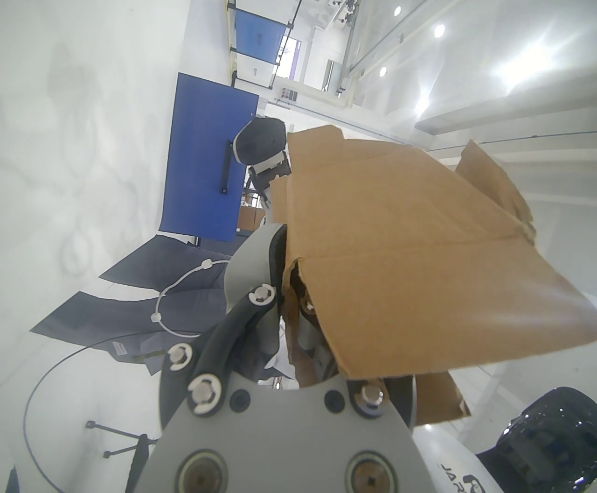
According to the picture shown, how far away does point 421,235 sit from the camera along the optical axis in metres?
0.090

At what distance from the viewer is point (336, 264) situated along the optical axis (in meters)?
0.087

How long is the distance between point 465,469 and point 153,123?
0.739 meters

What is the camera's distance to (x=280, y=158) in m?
0.247

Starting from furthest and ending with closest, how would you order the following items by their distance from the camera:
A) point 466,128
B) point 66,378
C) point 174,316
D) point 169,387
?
point 466,128 > point 66,378 > point 174,316 > point 169,387

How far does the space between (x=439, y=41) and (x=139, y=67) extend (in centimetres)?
607.0

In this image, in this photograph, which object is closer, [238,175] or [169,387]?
[169,387]

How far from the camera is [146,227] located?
441mm

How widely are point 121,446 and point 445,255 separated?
284.9cm

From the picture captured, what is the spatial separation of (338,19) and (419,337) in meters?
8.131

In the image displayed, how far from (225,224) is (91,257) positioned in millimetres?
385

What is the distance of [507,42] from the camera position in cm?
309.0

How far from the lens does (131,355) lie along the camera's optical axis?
622mm

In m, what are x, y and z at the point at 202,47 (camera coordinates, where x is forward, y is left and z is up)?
(2.764, 1.147, 2.594)

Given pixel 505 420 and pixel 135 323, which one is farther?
pixel 505 420

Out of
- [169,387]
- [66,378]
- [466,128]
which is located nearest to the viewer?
[169,387]

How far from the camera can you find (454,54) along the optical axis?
3.882m

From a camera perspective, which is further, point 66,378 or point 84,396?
point 84,396

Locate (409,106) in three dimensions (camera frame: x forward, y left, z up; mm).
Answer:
(5194, -2873, 3365)

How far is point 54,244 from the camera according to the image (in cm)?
20.4

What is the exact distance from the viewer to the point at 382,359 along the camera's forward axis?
66mm

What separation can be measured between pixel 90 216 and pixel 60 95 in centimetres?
13.2

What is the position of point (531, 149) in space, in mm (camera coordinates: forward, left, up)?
(3684, -4372, 1764)
